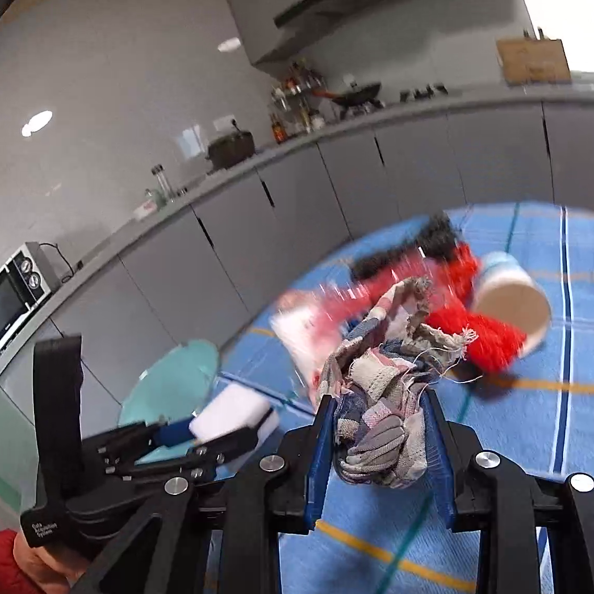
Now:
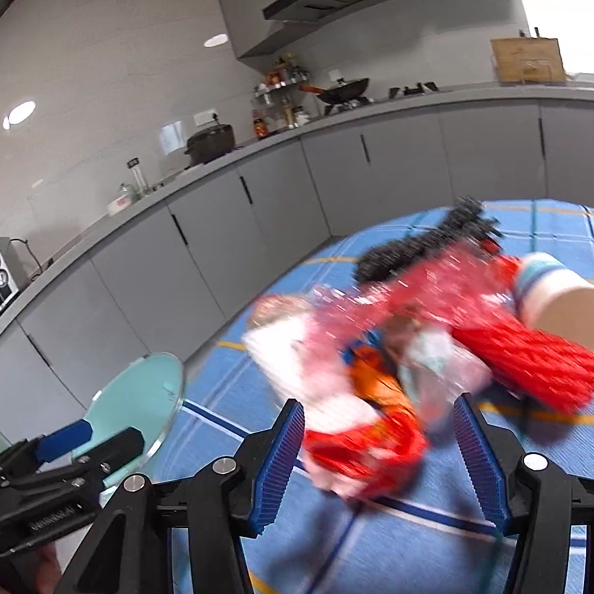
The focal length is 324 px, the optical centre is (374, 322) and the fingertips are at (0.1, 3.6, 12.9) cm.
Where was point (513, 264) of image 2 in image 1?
[472, 262]
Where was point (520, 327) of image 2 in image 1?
[463, 312]
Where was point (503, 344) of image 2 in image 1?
[450, 324]
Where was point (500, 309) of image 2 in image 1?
[449, 298]
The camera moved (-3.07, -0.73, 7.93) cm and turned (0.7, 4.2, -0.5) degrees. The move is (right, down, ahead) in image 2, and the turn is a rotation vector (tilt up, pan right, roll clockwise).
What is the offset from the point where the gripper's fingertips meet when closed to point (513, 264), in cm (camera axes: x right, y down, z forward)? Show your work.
Match in image 1: (472, 262)
Lens distortion: too large to triangulate
Depth ≈ 22.6 cm
Right of the camera ≈ 10.5 cm
Down from the camera ≈ -4.3 cm
From the fingertips = (right, down, depth) - fingertips = (10.5, -4.3, 22.6) - (0.1, 3.6, 12.9) = (10.4, -7.9, 9.7) cm
Between the fingers? no
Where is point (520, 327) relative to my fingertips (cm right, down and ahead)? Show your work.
Match in image 1: (463, 312)
Lens distortion: too large to triangulate
Depth ≈ 16.7 cm
Right of the camera ≈ 8.1 cm
Down from the camera ≈ 0.3 cm
From the fingertips = (right, down, depth) - fingertips = (8.1, 0.3, 16.7) - (0.1, 3.6, 12.9) = (8.0, -3.3, 3.8) cm
Between the fingers? no
